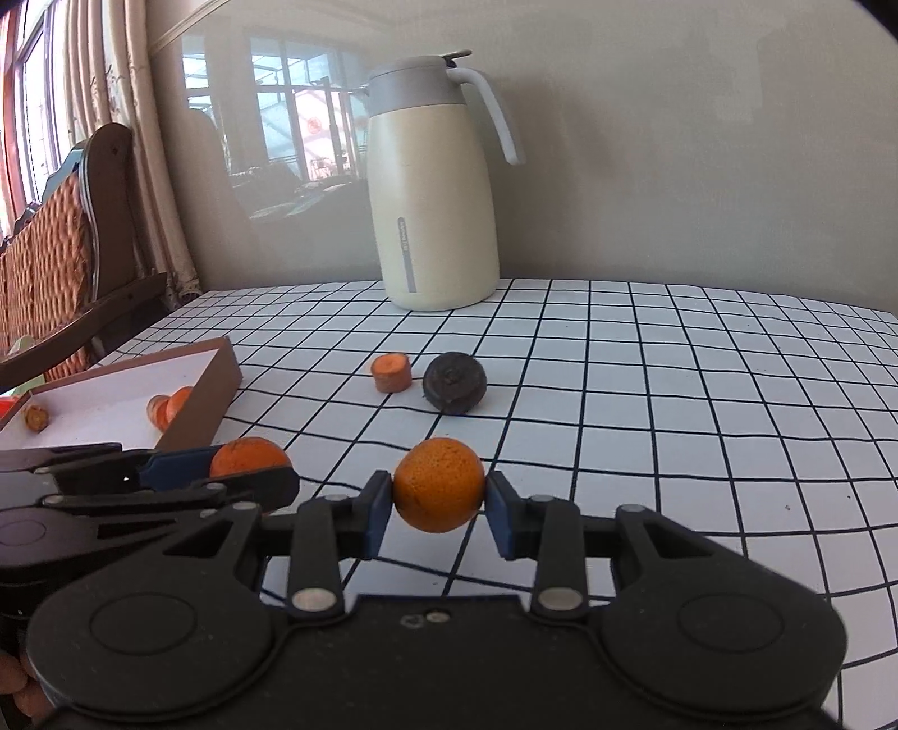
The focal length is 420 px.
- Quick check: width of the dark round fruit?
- 41 mm
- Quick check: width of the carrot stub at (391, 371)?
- 28 mm
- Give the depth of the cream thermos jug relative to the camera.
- 367 mm
